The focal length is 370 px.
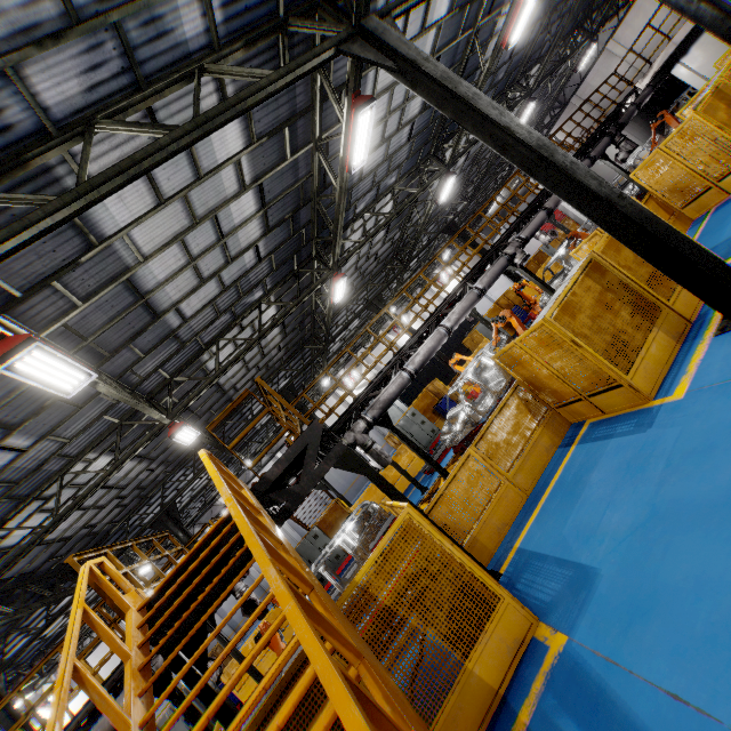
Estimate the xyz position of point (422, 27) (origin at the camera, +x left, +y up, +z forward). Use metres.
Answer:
(-1.53, 9.13, 9.89)

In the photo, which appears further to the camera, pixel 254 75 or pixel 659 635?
pixel 254 75

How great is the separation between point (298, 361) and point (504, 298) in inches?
542

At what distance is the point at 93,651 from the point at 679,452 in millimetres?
38028

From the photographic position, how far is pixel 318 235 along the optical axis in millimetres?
12891

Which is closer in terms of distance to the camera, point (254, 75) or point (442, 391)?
point (254, 75)

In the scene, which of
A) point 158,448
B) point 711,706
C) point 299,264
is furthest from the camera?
point 158,448

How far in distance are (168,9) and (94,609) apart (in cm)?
1183

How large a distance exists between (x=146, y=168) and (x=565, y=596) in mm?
8063

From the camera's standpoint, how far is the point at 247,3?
586 centimetres

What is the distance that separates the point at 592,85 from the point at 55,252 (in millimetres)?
38569

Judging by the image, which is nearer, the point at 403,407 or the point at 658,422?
the point at 658,422

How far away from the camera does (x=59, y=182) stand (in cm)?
545

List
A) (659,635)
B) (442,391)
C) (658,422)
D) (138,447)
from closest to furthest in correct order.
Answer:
(659,635), (658,422), (138,447), (442,391)

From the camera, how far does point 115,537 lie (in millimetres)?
17766

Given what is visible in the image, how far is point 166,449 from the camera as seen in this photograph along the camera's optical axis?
15.2 meters

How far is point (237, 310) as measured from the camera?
1223 cm

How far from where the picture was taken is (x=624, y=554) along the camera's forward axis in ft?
14.6

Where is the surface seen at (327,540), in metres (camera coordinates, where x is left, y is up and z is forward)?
(1.85, -8.49, 17.70)

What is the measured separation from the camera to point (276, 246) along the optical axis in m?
11.5

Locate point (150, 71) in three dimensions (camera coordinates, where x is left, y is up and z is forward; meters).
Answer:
(3.18, 4.35, 5.41)

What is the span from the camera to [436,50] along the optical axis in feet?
36.9

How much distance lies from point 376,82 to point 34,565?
19.3 metres
